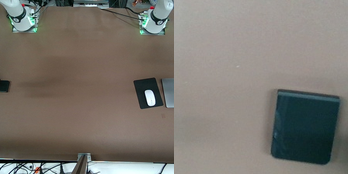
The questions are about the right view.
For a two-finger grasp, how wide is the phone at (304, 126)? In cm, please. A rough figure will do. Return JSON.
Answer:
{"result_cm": 7}
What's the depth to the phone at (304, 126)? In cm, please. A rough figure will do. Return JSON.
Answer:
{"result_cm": 35}
